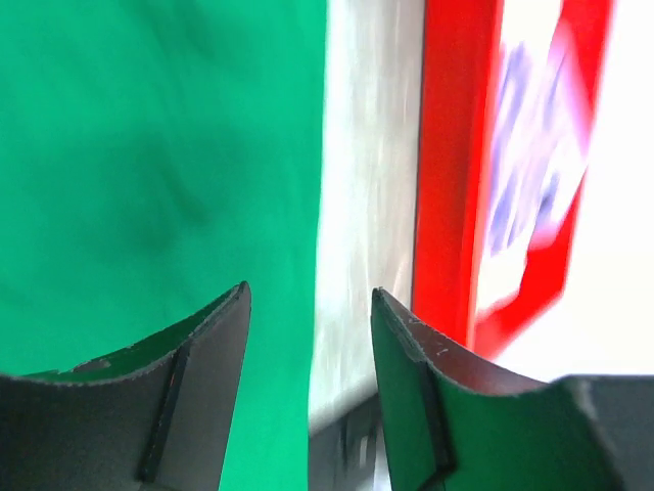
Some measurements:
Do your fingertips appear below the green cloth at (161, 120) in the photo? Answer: Yes
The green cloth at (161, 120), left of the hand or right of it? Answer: Left
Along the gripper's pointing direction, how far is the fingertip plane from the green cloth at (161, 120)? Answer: 10.1 centimetres
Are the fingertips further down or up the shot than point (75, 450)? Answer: Up
